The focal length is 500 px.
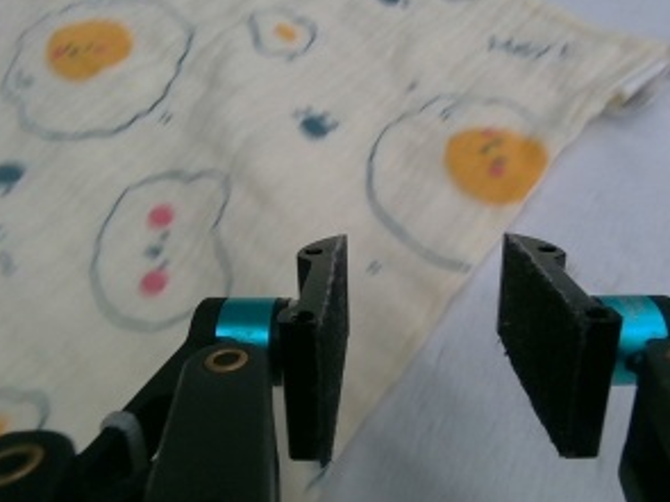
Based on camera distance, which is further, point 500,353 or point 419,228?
point 419,228

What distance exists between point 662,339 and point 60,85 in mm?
222

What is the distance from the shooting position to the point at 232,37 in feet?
0.709

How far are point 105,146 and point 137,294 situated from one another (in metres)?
0.065

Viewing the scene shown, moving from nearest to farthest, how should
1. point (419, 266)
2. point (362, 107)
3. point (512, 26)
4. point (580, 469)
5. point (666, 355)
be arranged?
point (666, 355), point (580, 469), point (419, 266), point (362, 107), point (512, 26)

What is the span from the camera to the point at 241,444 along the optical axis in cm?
5.4

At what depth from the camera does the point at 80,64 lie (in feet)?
0.691

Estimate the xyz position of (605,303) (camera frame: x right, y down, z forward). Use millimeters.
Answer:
(44, 8, 76)

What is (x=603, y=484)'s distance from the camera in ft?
0.386

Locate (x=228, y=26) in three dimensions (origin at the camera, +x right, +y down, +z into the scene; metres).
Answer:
(-0.046, -0.098, 0.220)

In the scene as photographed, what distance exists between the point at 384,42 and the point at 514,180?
87mm

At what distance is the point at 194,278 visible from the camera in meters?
0.156

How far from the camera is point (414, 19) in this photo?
8.55 inches

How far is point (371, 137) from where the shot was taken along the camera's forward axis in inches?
7.16

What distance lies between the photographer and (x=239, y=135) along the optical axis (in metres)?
0.186

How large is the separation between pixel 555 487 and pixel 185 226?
0.435 ft

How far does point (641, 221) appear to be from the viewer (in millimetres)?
157

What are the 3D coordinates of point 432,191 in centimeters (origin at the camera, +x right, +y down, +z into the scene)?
(3.4, -2.0, 16.8)

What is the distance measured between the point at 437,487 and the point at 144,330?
9.2 centimetres

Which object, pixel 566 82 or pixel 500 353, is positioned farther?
pixel 566 82

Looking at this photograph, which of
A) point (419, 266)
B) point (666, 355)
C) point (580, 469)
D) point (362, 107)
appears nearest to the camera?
point (666, 355)

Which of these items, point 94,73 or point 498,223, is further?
point 94,73

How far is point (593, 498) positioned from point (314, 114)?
15.3cm
